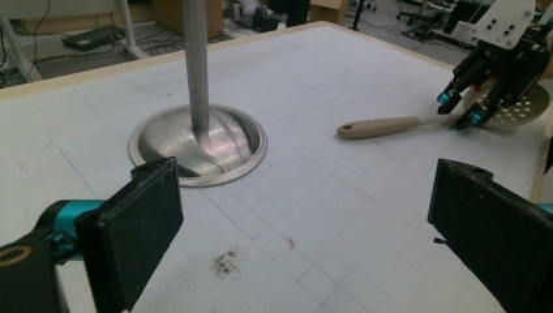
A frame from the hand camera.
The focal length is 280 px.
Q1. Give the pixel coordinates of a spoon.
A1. [384, 127]

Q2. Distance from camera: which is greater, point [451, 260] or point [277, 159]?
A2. Point [277, 159].

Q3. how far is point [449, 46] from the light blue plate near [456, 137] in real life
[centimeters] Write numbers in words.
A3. Light blue plate not found.

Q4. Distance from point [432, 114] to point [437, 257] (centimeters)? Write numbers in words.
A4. Twenty-seven centimetres.

